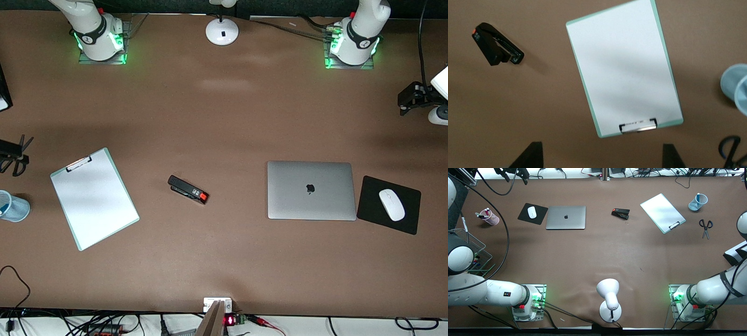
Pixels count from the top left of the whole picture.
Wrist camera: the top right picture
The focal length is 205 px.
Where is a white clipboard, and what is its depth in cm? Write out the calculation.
Position in the image: (625, 65)
Opposite edges: (609, 8), (639, 131)
Span in the image = sqrt((639 - 609)**2 + (131 - 8)**2) = 127 px
Actual span ~ 30.7 cm
Distance = focal length * actual span / span in the image = 205 * 30.7 / 127 = 49.6 cm
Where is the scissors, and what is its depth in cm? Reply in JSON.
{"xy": [729, 157], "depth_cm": 47.8}
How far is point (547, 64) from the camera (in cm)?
53.6
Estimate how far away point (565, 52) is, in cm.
52.1
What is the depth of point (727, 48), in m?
0.447
